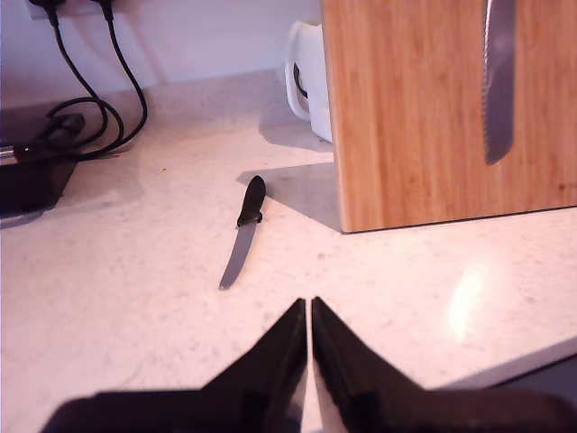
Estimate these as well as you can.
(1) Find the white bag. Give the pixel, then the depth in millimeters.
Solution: White bag not visible
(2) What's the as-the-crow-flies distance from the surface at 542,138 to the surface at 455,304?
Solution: Around 212 millimetres
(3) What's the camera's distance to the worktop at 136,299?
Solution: Around 323 millimetres
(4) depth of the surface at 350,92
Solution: Around 343 millimetres
